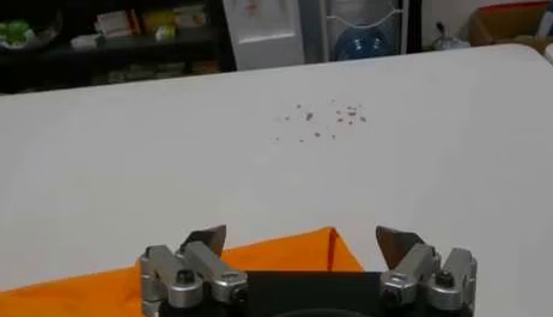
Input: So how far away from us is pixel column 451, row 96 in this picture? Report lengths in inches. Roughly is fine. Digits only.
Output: 20
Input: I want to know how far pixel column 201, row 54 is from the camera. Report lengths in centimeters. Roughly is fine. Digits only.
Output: 202
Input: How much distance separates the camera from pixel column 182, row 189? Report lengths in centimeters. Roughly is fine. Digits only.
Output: 45
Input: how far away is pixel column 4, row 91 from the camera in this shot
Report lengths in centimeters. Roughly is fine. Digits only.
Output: 219
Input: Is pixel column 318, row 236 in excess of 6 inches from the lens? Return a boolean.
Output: true
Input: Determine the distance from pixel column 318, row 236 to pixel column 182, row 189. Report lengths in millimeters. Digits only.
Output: 174
